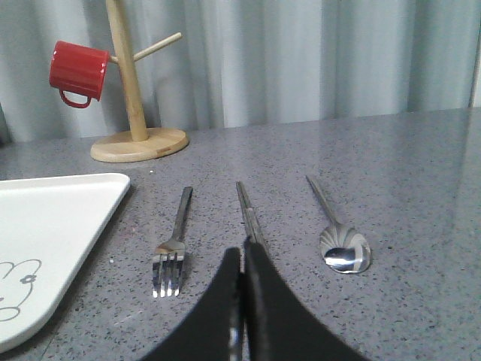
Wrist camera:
Input: In the camera view, which way is the spoon at [344, 247] from the fork at [167, 261]: left or right?
Output: right
Input: Find the tray at [54, 218] in the image. Is the fork at [167, 261] to the right or left of it?
Output: right
